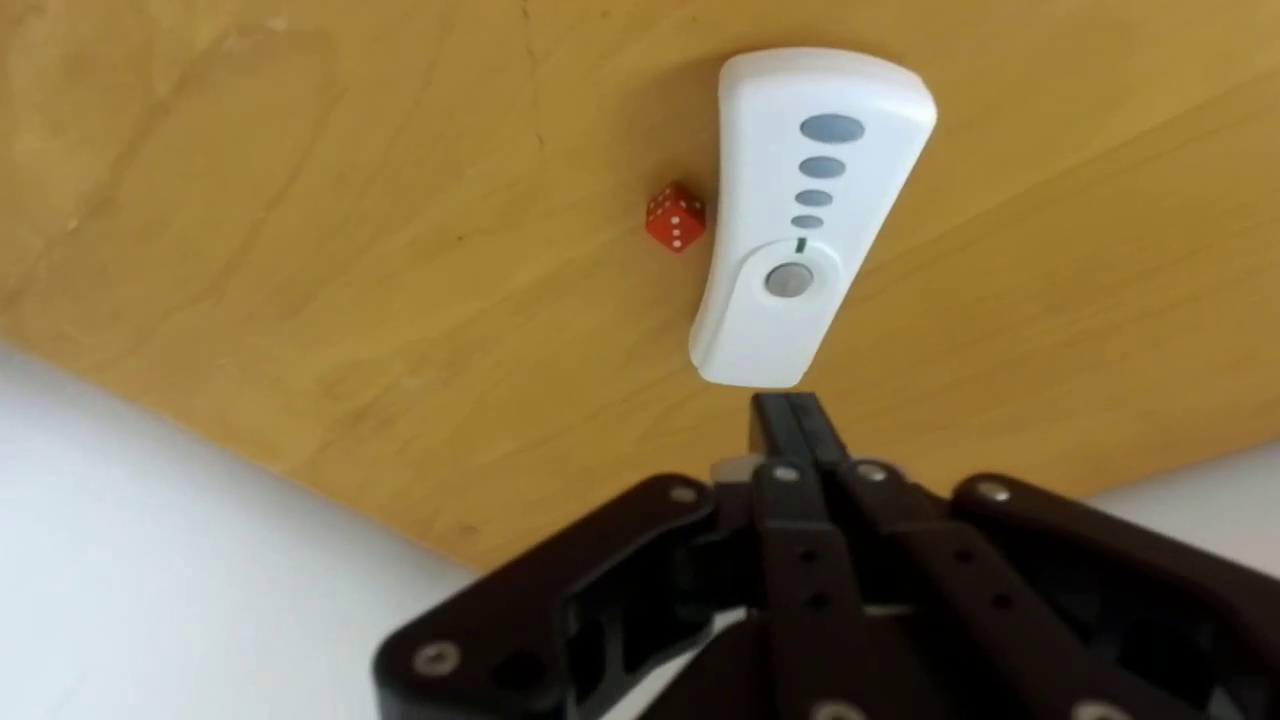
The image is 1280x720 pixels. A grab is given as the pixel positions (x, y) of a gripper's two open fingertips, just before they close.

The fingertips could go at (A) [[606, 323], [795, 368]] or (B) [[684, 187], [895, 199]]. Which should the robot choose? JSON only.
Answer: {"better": "B", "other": "slips"}

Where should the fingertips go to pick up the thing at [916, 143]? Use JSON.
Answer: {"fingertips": [[672, 177], [911, 191]]}

